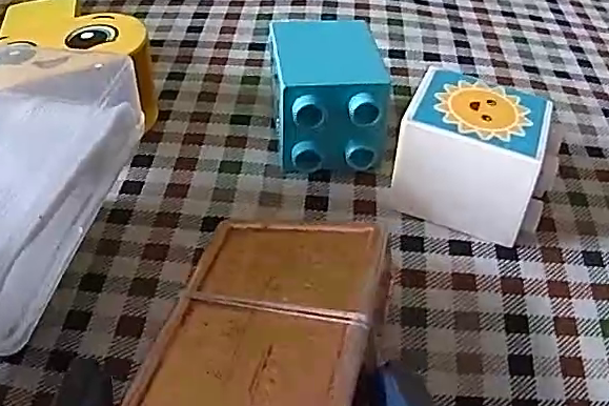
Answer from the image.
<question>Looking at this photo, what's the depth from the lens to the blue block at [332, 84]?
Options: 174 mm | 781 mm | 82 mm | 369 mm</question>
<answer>174 mm</answer>
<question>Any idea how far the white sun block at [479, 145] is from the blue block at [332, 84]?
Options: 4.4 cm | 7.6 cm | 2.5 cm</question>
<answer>4.4 cm</answer>
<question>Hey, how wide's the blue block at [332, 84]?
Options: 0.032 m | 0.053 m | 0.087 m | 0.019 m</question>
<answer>0.032 m</answer>
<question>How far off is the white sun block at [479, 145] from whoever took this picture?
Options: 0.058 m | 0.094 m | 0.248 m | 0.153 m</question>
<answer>0.153 m</answer>
